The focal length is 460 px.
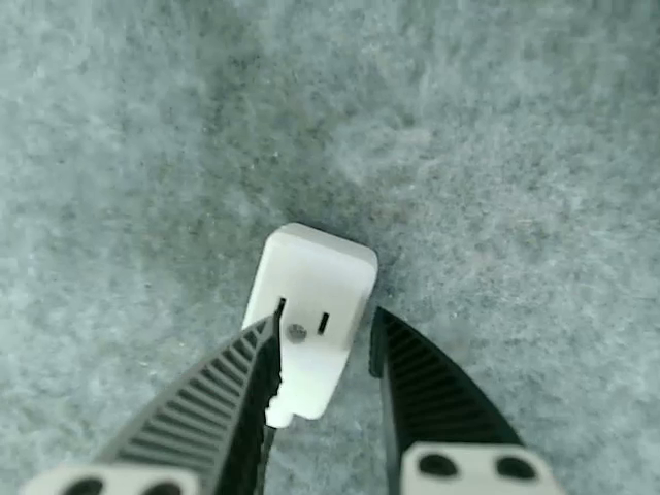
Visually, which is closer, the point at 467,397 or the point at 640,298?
the point at 467,397

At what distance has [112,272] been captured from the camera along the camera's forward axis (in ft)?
0.487

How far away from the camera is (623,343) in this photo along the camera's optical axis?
0.129m

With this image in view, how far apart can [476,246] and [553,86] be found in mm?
44

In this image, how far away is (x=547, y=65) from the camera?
113mm

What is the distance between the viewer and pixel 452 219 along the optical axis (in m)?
0.127

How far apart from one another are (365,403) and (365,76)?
3.83 inches

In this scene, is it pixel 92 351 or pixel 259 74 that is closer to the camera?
pixel 259 74

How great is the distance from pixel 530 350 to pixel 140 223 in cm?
12.1

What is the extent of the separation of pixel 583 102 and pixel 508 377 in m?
0.078

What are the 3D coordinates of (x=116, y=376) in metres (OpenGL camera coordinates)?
(-0.073, -0.044, -0.161)

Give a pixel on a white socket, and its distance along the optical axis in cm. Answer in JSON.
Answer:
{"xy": [315, 272], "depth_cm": 11.9}

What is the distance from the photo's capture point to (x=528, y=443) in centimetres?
14.2

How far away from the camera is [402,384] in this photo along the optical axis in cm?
9.7

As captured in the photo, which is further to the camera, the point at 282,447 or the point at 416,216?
the point at 282,447

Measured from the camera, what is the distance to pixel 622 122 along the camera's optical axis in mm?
114

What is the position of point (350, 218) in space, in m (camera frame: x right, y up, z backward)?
(0.006, 0.009, -0.131)

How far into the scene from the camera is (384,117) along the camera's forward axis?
4.81 inches
